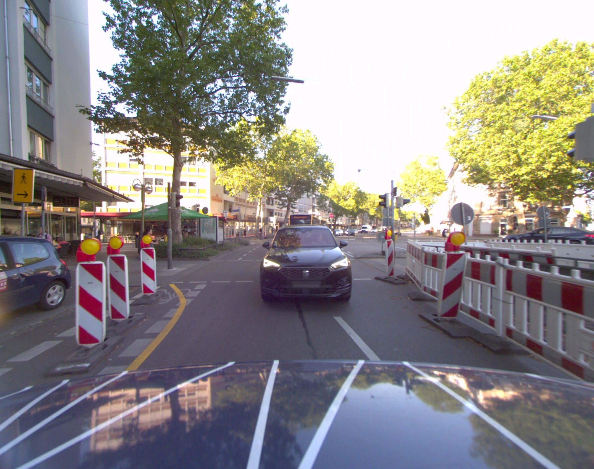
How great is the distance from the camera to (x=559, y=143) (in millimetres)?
25672

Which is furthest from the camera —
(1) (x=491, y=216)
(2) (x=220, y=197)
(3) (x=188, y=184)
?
(1) (x=491, y=216)

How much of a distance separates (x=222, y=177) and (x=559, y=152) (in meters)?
34.0

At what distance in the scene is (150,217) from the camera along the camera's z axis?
14.1 meters

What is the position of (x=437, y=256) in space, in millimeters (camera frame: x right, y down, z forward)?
(3939, 617, 7555)

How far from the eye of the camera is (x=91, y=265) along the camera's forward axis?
1060 centimetres

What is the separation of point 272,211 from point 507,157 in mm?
43064

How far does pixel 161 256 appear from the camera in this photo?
465 inches

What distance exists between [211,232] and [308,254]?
14.3 metres

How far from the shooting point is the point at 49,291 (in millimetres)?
4507

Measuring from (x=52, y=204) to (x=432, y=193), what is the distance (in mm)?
61720

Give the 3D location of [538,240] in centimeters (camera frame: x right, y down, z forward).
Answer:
(1658, 41, 1903)

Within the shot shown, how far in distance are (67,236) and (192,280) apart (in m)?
12.9

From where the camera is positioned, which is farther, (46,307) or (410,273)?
(410,273)

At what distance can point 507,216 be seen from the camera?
43053mm

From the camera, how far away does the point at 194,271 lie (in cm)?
974

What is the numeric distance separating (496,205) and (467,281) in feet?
165

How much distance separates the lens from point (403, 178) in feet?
196

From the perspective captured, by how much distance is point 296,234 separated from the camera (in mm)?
6258

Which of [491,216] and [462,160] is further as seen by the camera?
[491,216]

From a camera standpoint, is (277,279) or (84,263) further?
(84,263)

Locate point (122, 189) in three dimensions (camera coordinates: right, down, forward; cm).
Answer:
(-2164, -552, 2926)

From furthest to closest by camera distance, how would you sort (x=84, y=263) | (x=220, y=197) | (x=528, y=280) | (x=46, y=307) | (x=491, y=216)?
1. (x=491, y=216)
2. (x=220, y=197)
3. (x=84, y=263)
4. (x=46, y=307)
5. (x=528, y=280)
